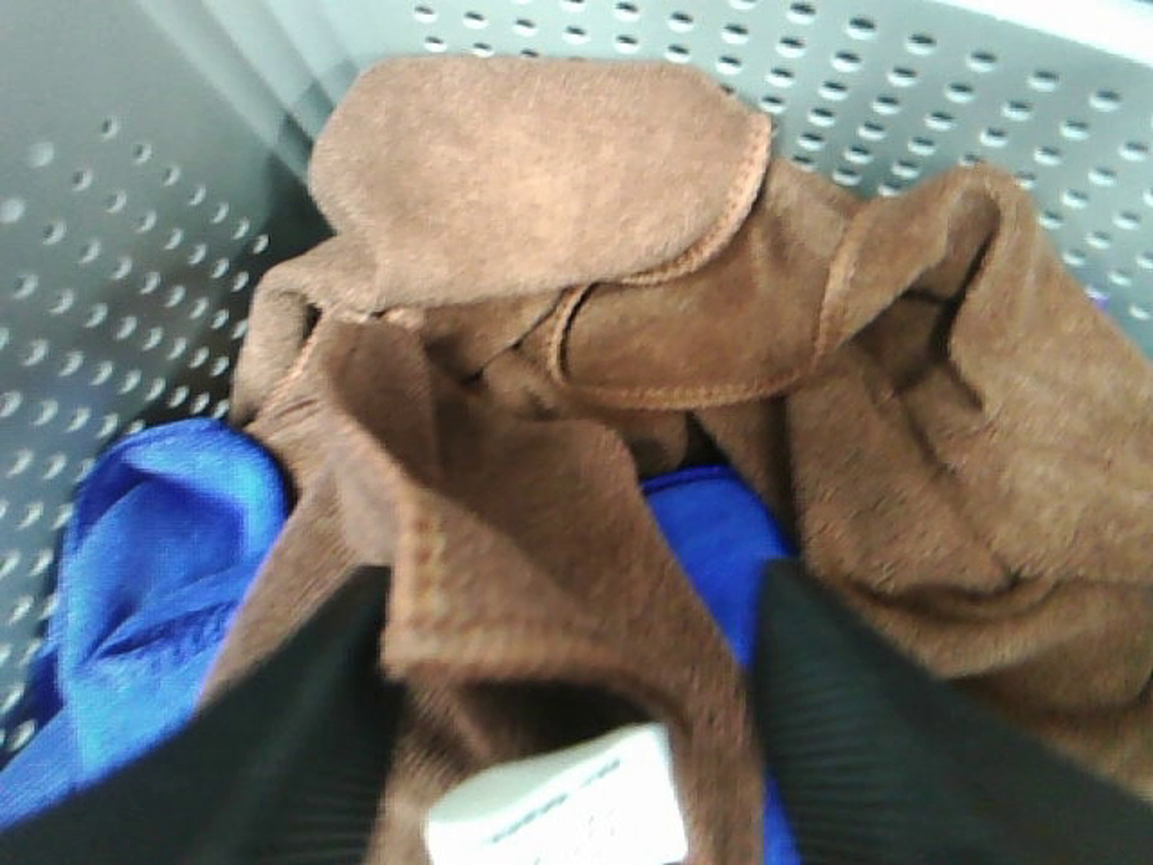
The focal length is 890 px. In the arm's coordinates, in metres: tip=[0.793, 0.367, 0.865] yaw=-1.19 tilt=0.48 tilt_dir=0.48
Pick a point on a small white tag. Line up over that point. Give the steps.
Small white tag: pixel (586, 802)
Spot straight below the gripper: (572, 626)
Offset right in the picture: about 0.002 m
Offset up in the picture: about -0.024 m
Picture right, in the arm's axes = (cos(yaw), sin(yaw)) = (cos(-1.19), sin(-1.19)) = (0.372, -0.928)
Picture up, in the arm's axes = (-sin(yaw), cos(yaw)) = (0.928, 0.372)
Move = offset right * picture right + offset up * picture up = 0.002 * (0.372, -0.928) + (-0.024) * (0.928, 0.372) = (-0.022, -0.011) m
Goal = tip + move = (0.793, 0.367) + (-0.022, -0.011) = (0.771, 0.356) m
Distance to move = sqrt((-0.022)^2 + (-0.011)^2) = 0.025 m
Lined up before moving (within 0.02 m)? 0.025 >= 0.02, so no
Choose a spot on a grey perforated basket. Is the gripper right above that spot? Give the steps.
Grey perforated basket: pixel (163, 121)
Spot straight below the gripper: (572, 626)
Offset right in the picture: about -0.079 m
Offset up in the picture: about 0.087 m
Picture right, in the arm's axes = (cos(yaw), sin(yaw)) = (cos(-1.19), sin(-1.19)) = (0.372, -0.928)
Picture up, in the arm's axes = (-sin(yaw), cos(yaw)) = (0.928, 0.372)
Move = offset right * picture right + offset up * picture up = -0.079 * (0.372, -0.928) + 0.087 * (0.928, 0.372) = (0.051, 0.106) m
Goal = tip + move = (0.793, 0.367) + (0.051, 0.106) = (0.844, 0.473) m
Distance to move = sqrt(0.051^2 + 0.106^2) = 0.118 m
Lined up (within 0.02 m)? 0.118 >= 0.02, so no
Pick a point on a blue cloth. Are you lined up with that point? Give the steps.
Blue cloth: pixel (182, 509)
Spot straight below the gripper: (572, 626)
Offset right in the picture: about -0.086 m
Offset up in the picture: about 0.014 m
Picture right, in the arm's axes = (cos(yaw), sin(yaw)) = (cos(-1.19), sin(-1.19)) = (0.372, -0.928)
Picture up, in the arm's axes = (-sin(yaw), cos(yaw)) = (0.928, 0.372)
Move = offset right * picture right + offset up * picture up = -0.086 * (0.372, -0.928) + 0.014 * (0.928, 0.372) = (-0.019, 0.085) m
Goal = tip + move = (0.793, 0.367) + (-0.019, 0.085) = (0.774, 0.452) m
Distance to move = sqrt((-0.019)^2 + 0.085^2) = 0.087 m
Lined up (within 0.02 m)? 0.087 >= 0.02, so no
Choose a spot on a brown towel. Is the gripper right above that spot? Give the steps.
Brown towel: pixel (894, 361)
Spot straight below the gripper: (572, 626)
Offset right in the picture: about 0.069 m
Offset up in the picture: about 0.049 m
Picture right, in the arm's axes = (cos(yaw), sin(yaw)) = (cos(-1.19), sin(-1.19)) = (0.372, -0.928)
Picture up, in the arm's axes = (-sin(yaw), cos(yaw)) = (0.928, 0.372)
Move = offset right * picture right + offset up * picture up = 0.069 * (0.372, -0.928) + 0.049 * (0.928, 0.372) = (0.071, -0.046) m
Goal = tip + move = (0.793, 0.367) + (0.071, -0.046) = (0.864, 0.321) m
Distance to move = sqrt(0.071^2 + (-0.046)^2) = 0.085 m
Lined up (within 0.02 m)? 0.085 >= 0.02, so no
